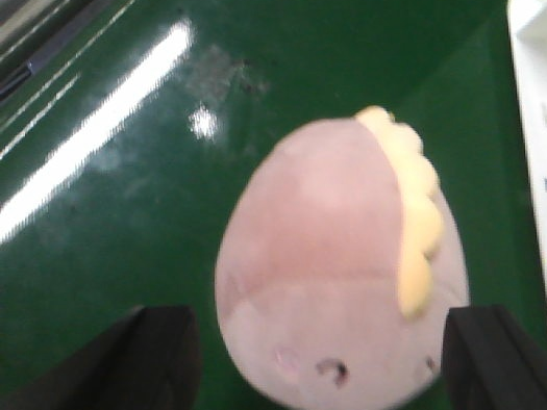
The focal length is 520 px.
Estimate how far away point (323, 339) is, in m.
0.142
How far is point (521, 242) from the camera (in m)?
0.236
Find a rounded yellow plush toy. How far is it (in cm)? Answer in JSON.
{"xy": [341, 278], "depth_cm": 14.2}
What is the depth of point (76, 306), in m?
0.198
